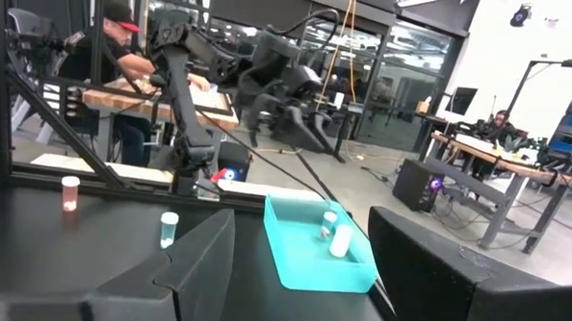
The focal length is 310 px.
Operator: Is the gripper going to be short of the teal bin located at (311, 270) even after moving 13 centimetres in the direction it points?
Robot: yes
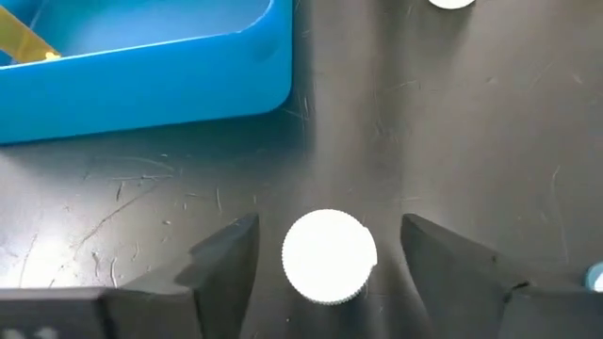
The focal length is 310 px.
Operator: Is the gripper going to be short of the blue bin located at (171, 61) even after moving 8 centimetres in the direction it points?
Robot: no
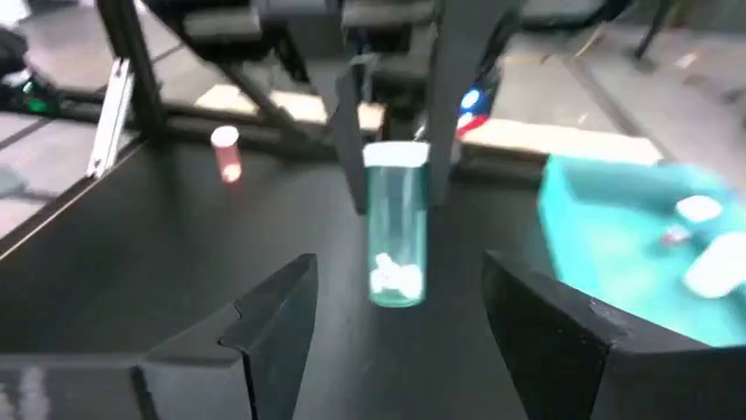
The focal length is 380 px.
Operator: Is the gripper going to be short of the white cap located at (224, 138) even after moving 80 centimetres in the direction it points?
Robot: no
